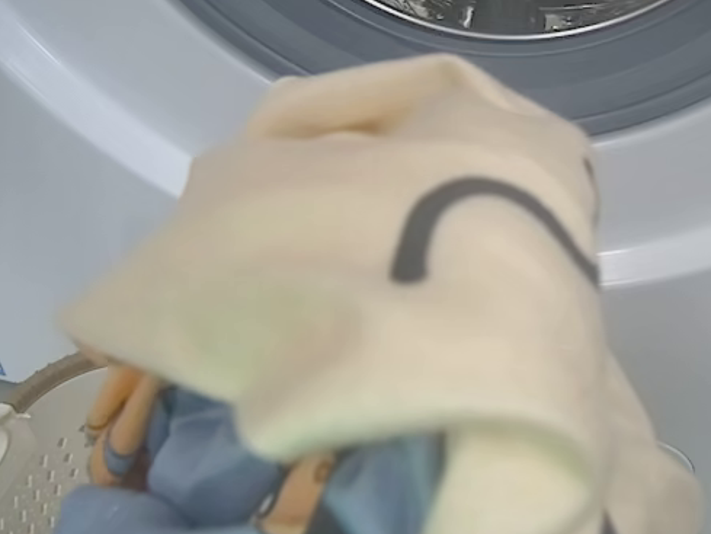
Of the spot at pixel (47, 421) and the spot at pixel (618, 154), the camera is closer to the spot at pixel (618, 154).
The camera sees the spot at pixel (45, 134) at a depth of 337 mm.
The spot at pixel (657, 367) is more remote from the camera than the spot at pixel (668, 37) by 100 mm.
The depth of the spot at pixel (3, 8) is 307 mm.
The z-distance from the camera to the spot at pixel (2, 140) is 345 mm.
